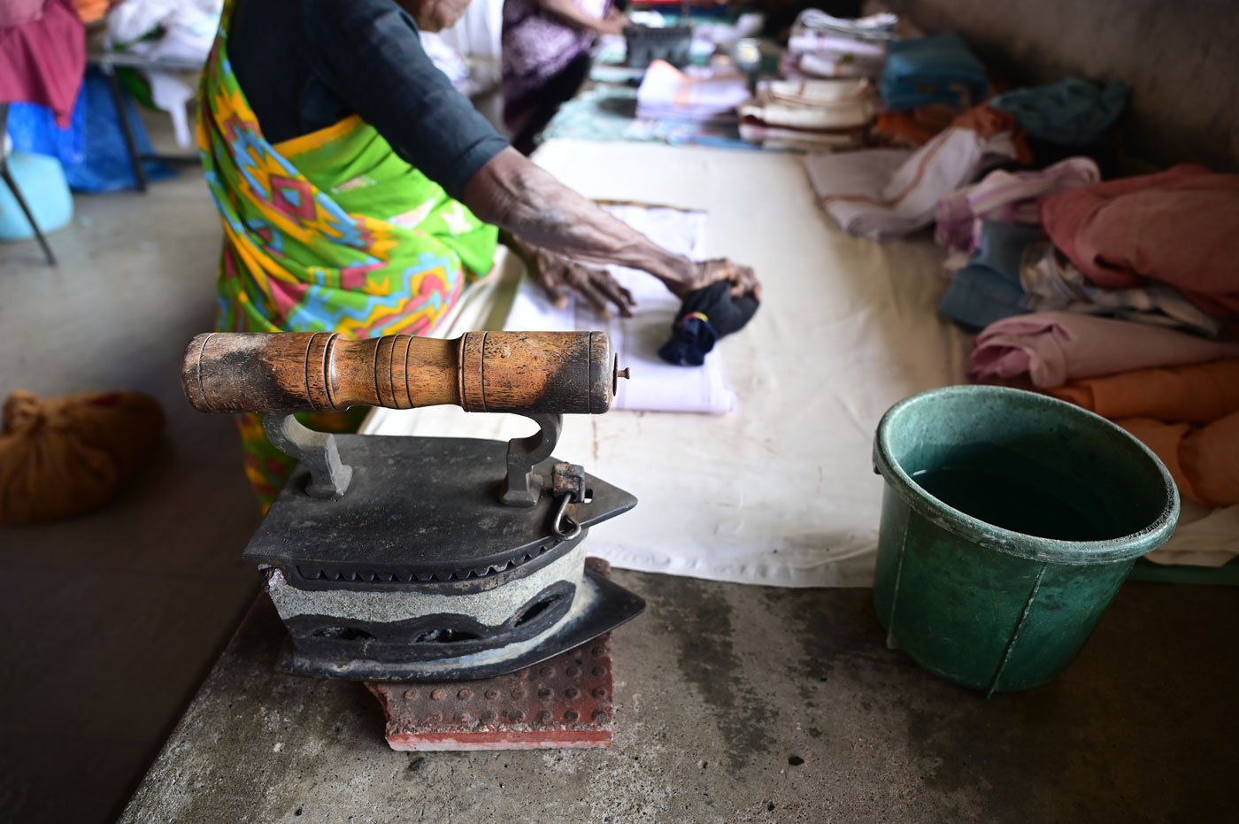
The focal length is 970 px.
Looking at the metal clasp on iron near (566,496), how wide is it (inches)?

0.8 in

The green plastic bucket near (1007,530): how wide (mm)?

218 mm

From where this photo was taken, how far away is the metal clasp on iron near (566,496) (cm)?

65.3 cm

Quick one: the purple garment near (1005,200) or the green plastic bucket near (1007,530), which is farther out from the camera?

the purple garment

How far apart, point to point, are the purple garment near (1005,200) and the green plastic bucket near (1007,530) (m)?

0.685 m

